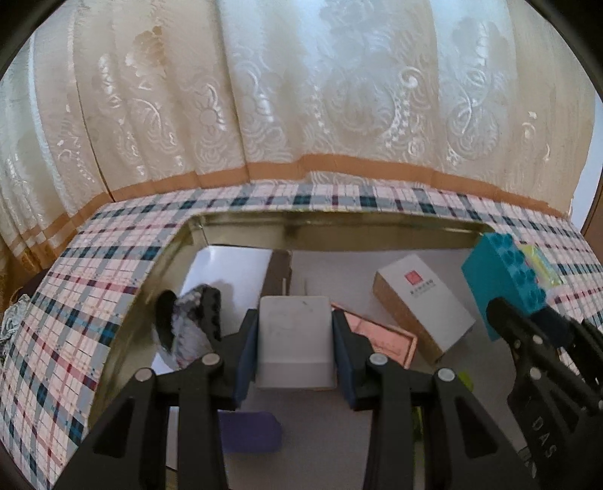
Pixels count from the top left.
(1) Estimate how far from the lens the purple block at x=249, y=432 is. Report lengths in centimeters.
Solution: The distance between the lens and the purple block at x=249, y=432 is 7.5 cm.
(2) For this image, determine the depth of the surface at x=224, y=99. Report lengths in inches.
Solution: Seen from the camera, the surface at x=224, y=99 lies at a depth of 9.4 in.
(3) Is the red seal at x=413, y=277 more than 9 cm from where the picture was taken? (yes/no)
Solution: Yes
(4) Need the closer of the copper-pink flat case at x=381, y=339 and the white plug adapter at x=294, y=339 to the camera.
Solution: Out of the copper-pink flat case at x=381, y=339 and the white plug adapter at x=294, y=339, closest to the camera is the white plug adapter.
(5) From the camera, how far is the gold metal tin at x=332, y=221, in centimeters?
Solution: The z-distance from the camera to the gold metal tin at x=332, y=221 is 18.8 cm.
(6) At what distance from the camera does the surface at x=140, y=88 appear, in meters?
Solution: The surface at x=140, y=88 appears at a camera distance of 0.214 m.
